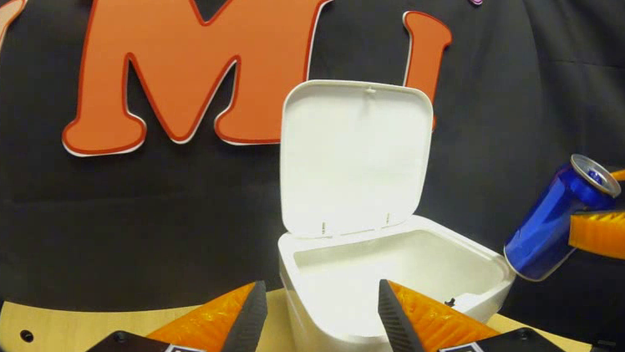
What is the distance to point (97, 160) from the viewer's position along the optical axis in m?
0.254

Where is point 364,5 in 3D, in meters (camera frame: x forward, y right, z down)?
(0.349, 0.084, -0.316)

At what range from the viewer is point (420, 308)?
110 mm

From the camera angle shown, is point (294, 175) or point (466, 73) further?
point (466, 73)

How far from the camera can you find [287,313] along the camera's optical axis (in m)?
0.465

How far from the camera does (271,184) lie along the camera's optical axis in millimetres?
385

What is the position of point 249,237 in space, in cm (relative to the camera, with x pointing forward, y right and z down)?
(40.4, -10.0, 10.9)

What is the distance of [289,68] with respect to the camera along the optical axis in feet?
1.089

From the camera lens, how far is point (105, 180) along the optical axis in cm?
26.8

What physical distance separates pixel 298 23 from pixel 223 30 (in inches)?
4.15

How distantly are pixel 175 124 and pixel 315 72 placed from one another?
20.6 centimetres

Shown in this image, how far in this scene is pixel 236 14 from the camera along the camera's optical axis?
0.886ft

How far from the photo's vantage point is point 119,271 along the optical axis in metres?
0.319

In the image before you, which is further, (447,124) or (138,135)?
(447,124)

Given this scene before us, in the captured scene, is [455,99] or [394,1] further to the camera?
[455,99]

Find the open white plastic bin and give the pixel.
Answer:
(335, 294)

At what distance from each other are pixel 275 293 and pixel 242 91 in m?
0.445

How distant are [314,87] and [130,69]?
0.723ft
